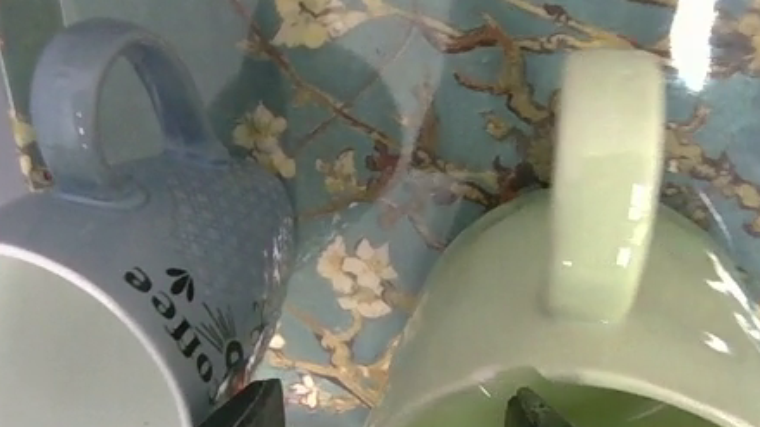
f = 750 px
> Which direction in the camera image, right or left, would you advise sending the gripper so it ends up farther from the green mug near <660, 337>?
left
> If the robot was trying to centre the green mug near <660, 337>, did its aim overshoot to the right?
no
> Should someone behind the camera, looking the same way, grab the grey mug near <161, 241> with their left or right hand to avoid reaching across their body?
left
> Picture a shutter sliding down over the image from the top. Which gets covered first: the green mug near <660, 337> or the grey mug near <161, 241>?
the grey mug
> Sliding the grey mug near <161, 241> straight sideways out of the frame, which way is the longer trip, left or right?
right
